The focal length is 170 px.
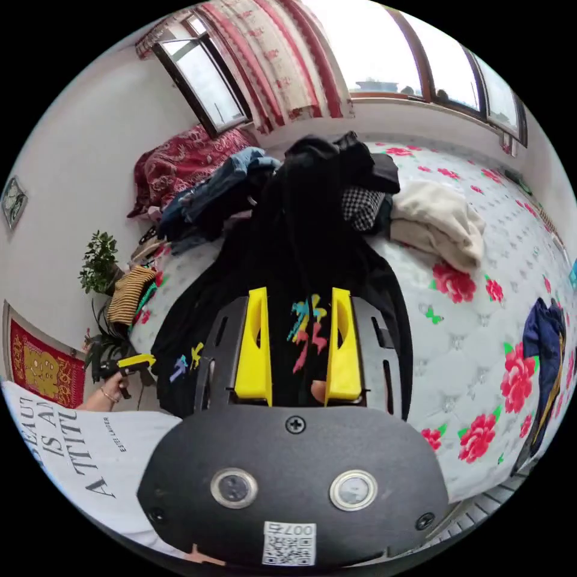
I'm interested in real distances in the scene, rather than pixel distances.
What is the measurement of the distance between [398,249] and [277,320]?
0.415 metres

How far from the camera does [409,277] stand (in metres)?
0.391

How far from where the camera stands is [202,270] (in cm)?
67.6

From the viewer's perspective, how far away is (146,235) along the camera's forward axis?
109.7cm

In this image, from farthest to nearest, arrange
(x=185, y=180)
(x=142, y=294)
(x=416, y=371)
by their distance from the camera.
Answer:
(x=185, y=180)
(x=142, y=294)
(x=416, y=371)

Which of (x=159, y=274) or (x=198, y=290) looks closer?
(x=198, y=290)

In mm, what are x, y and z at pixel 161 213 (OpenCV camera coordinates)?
(-974, -617, 980)

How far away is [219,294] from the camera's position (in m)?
0.524

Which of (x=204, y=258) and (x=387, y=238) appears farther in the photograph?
(x=204, y=258)

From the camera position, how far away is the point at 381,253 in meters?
0.452

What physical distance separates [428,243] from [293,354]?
1.622 feet

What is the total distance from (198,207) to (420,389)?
2.842 feet

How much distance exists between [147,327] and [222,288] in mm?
482

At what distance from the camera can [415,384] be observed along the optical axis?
0.884 ft

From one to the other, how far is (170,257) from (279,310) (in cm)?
84.9

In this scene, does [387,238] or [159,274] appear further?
[159,274]

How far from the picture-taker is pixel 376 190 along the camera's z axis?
342mm

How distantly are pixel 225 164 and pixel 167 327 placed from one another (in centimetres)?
58.8

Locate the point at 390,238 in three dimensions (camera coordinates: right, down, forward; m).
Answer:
(0.322, -0.179, 0.468)

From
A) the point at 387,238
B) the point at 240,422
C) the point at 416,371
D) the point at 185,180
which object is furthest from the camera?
the point at 185,180

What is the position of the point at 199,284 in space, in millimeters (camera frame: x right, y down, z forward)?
(-332, -36, 572)

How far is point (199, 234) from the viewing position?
2.520 feet

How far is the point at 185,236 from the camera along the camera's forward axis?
2.599ft
